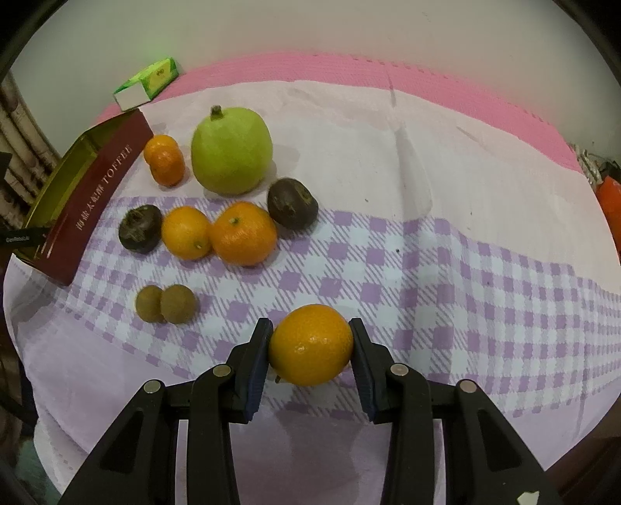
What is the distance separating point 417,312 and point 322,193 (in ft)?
0.354

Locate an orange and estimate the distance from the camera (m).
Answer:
(310,345), 0.089 m

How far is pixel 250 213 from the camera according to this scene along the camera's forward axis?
13.2cm

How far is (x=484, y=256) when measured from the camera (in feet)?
0.483

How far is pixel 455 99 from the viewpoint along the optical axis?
26.0 cm

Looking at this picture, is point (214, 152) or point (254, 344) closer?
point (254, 344)

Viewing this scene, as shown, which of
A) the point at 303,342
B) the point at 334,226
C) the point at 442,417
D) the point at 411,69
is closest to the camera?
the point at 442,417

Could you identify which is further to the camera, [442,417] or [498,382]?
[498,382]

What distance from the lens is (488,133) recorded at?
0.223m

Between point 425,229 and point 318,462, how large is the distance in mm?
160

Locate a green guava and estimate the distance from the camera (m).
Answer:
(231, 150), 0.139 m

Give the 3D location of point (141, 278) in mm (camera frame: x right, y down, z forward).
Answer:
(-129, 11, 151)

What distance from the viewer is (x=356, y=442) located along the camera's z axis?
0.104 m

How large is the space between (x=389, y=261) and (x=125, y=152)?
300mm

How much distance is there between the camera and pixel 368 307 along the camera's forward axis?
13.7 cm

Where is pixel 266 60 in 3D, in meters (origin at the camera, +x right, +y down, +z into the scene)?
(-0.080, -0.385, 0.327)

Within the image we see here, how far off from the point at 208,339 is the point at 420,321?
0.415 ft

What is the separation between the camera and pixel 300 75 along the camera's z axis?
28.3cm

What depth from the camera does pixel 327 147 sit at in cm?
19.9
